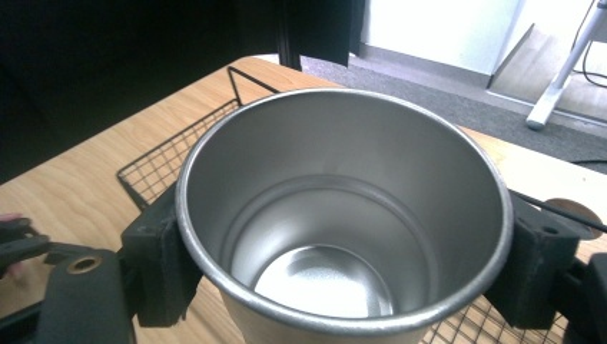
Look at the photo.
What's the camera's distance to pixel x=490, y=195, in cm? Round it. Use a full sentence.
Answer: From the viewpoint of this photo, pixel x=490, y=195 is 8 cm away.
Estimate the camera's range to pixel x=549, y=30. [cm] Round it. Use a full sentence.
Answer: Measured from the camera, pixel x=549, y=30 is 198 cm away.
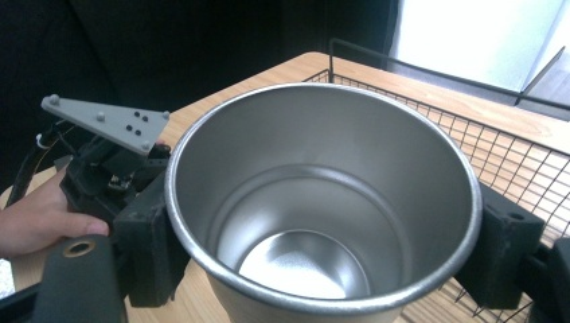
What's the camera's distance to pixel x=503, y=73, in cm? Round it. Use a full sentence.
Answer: From the viewpoint of this photo, pixel x=503, y=73 is 154 cm away.
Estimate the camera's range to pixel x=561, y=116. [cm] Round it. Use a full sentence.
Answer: Measured from the camera, pixel x=561, y=116 is 140 cm away.
